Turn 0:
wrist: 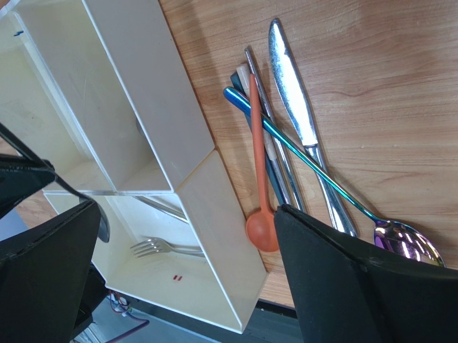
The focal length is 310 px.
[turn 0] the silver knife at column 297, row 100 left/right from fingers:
Right: 7.9 cm
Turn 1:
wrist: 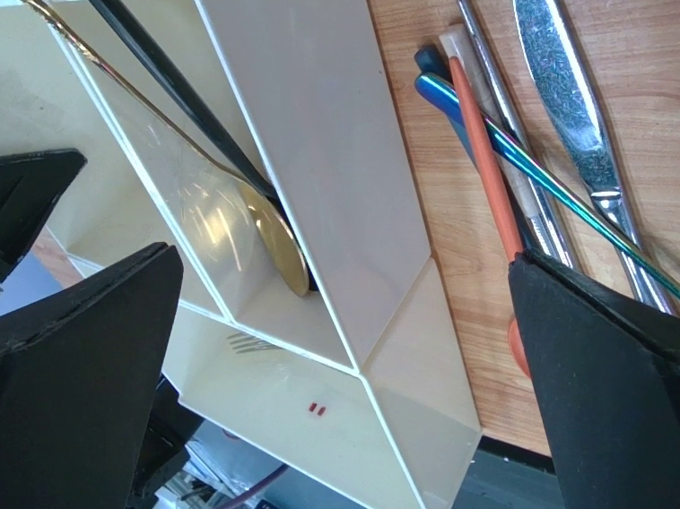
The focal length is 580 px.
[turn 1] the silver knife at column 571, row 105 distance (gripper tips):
9.2 cm
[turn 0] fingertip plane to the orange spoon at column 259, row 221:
6.9 cm
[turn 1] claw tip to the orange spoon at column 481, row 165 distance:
8.0 cm
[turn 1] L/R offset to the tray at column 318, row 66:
Left: 0.8 cm
